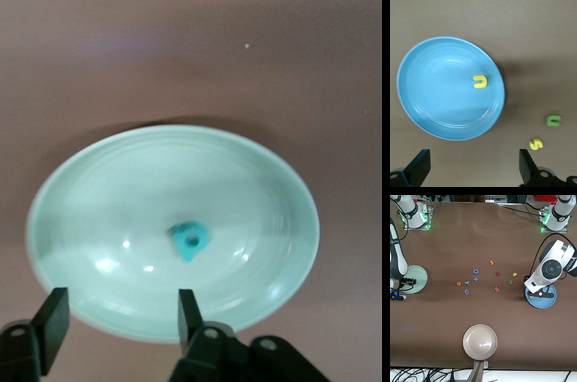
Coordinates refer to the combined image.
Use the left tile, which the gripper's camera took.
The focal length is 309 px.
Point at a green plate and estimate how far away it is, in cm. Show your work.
Position in the image: (88, 200)
Edge pixels: (29, 261), (314, 205)
Apparent span = √((314 − 29)² + (261 − 205)²) = 290 px
Real span ≈ 21.0 cm
Distance = focal length × real span / apparent span = 309 × 21.0 / 290 = 22.4 cm
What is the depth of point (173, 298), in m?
0.269
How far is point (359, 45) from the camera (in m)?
0.162
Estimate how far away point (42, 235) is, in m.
0.229
